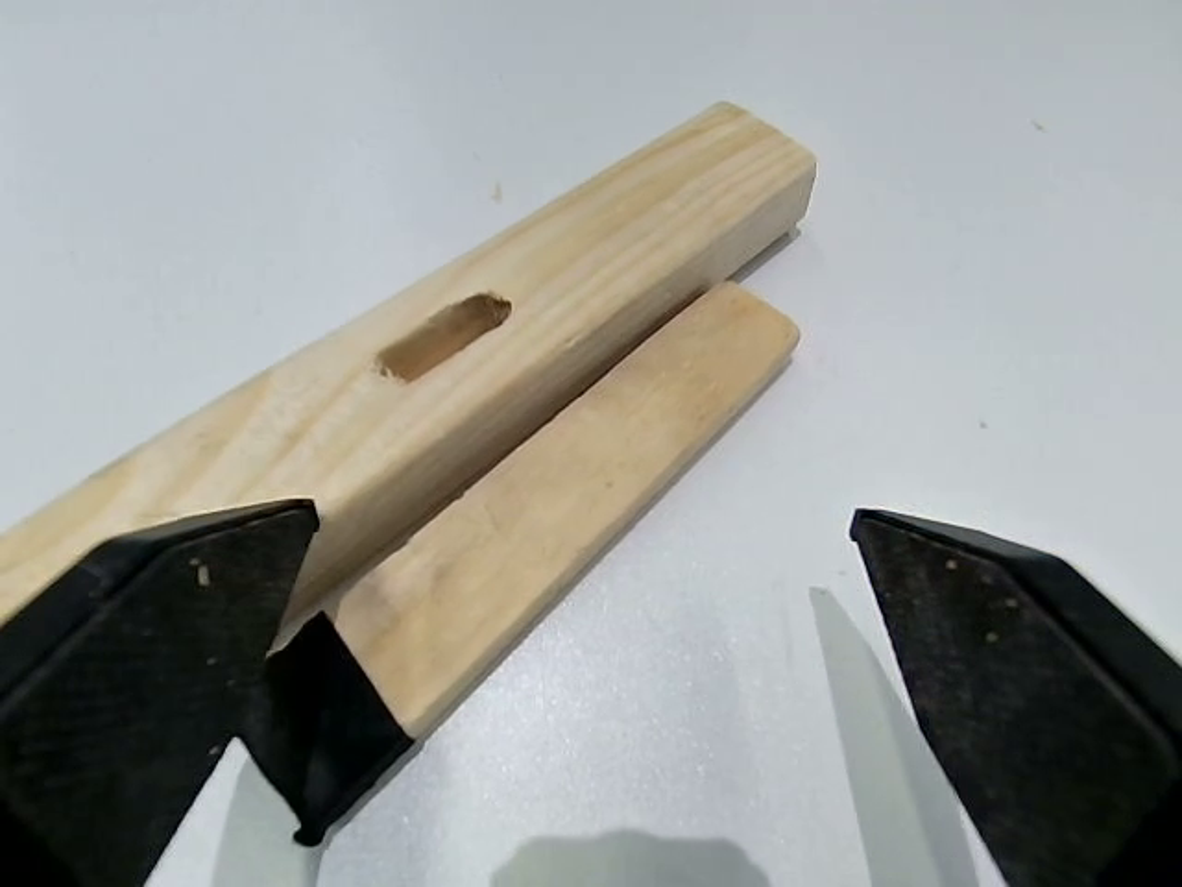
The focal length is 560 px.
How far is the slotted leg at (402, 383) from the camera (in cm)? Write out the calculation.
True size ≈ 4.1 cm
Edges: (362, 317), (463, 482)
Size in the image = √((463 − 362)² + (482 − 317)²) = 193 px
Depth = focal length × true size / size in the image = 560 × 4.1 / 193 = 11.9 cm
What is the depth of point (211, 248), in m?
0.159
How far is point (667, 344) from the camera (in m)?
0.135
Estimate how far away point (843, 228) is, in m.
0.174
